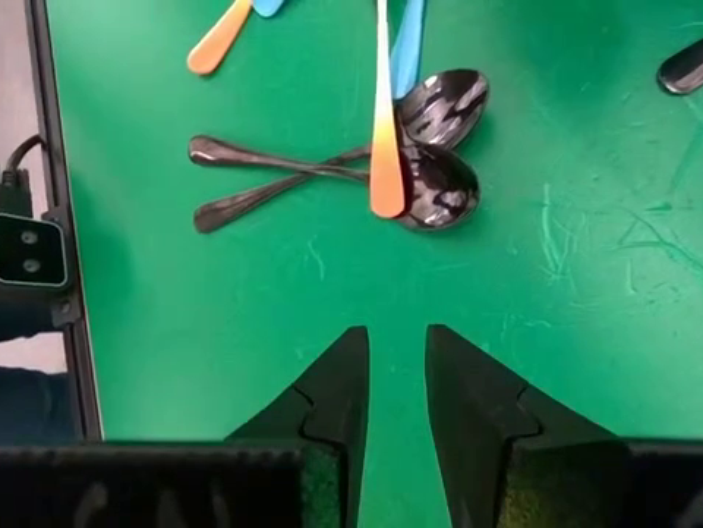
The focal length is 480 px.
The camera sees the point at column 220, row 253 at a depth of 273 millimetres.
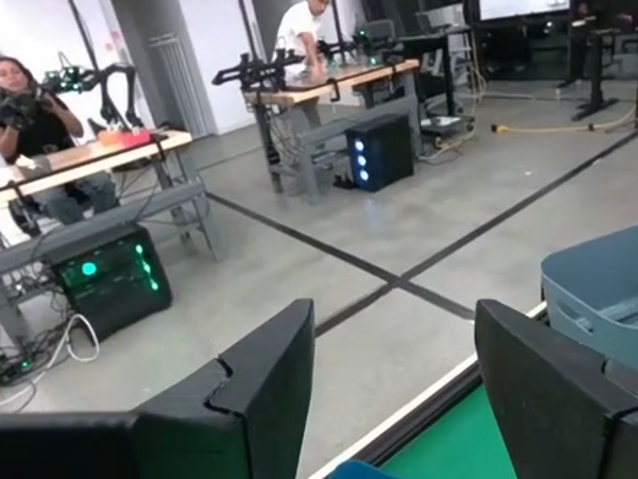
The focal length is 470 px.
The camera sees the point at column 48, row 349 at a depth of 2488 millimetres.
